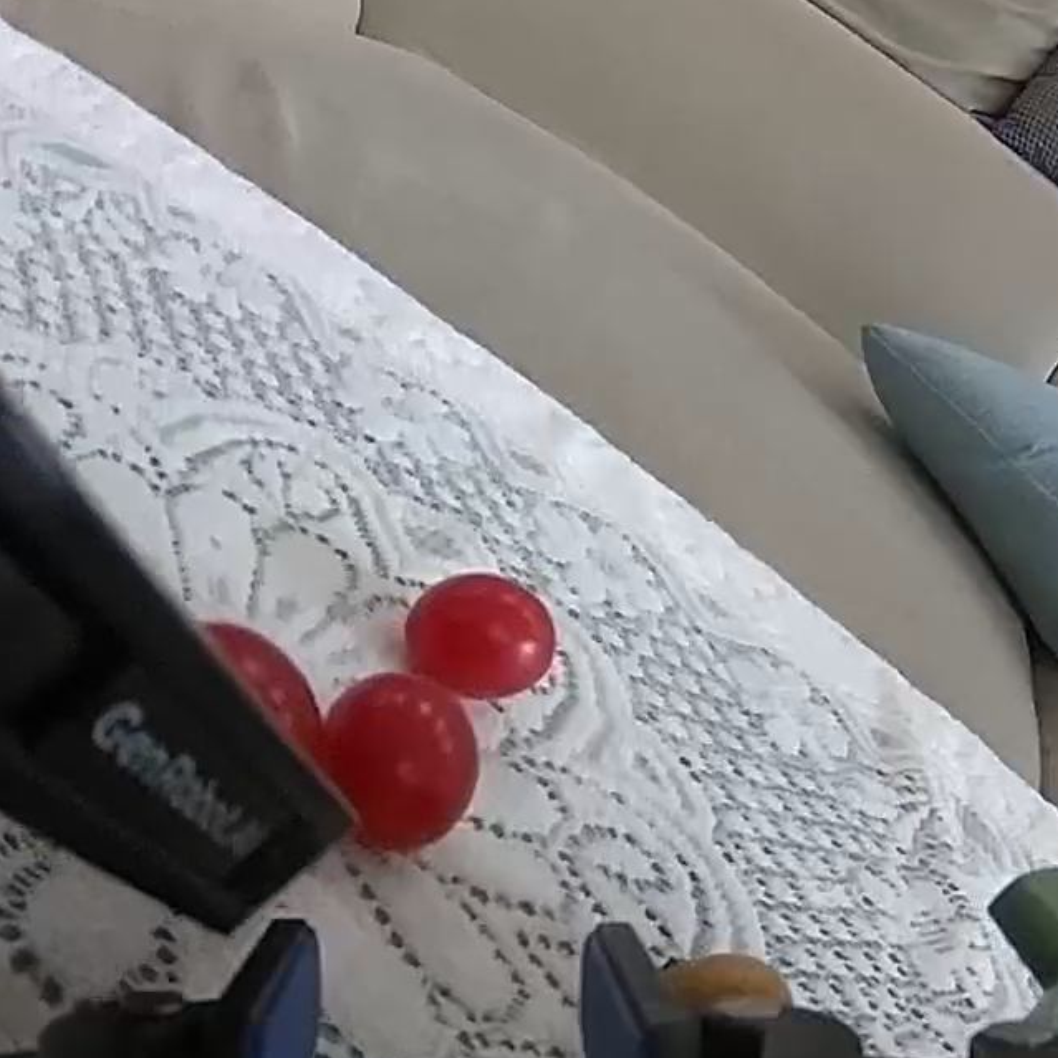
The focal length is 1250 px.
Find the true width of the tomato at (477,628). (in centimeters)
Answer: approximately 3.3 cm
